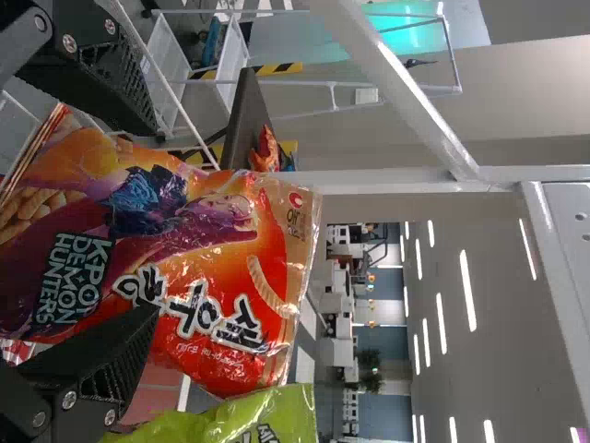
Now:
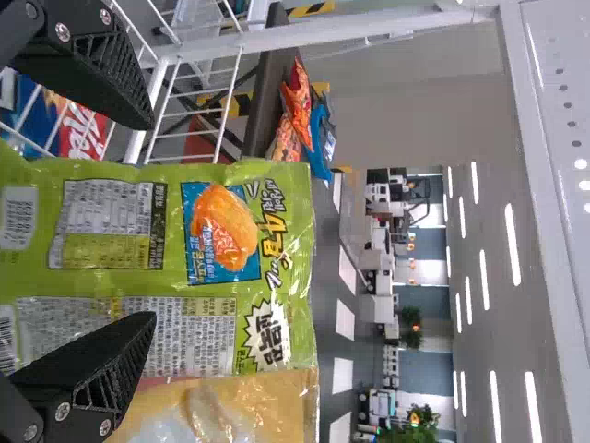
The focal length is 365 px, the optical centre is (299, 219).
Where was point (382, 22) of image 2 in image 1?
[391, 185]
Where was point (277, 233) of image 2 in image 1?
out of view
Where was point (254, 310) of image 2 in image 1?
out of view
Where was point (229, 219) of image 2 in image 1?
out of view
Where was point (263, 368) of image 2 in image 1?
out of view
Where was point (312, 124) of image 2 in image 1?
hidden
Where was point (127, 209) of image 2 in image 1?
out of view
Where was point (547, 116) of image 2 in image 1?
out of view
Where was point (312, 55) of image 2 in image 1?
[280, 113]
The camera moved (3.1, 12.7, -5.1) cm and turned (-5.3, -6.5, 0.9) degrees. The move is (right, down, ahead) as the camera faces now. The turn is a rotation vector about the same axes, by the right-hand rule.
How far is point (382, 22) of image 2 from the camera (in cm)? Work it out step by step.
In image 1: (391, 185)
Lens distortion: small
Without the rotation = (391, 185) rotated by (5.3, 6.5, -0.9) degrees = (437, 147)
Parallax in y = 147 - 22 = 125 px
Pixels from centre = 147 - 219 = -72 px
Depth = (focal length · move down - pixels from centre · move ahead) / parallax = (365 · 12.7 - (-72) · (-5.1)) / 125 = (4635.5 - 367.2) / 125 = 4268.3 / 125 = 34.1 cm
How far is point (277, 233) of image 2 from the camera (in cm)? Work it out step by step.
In image 1: out of view, so can't triangulate
Depth ≈ 25.6 cm
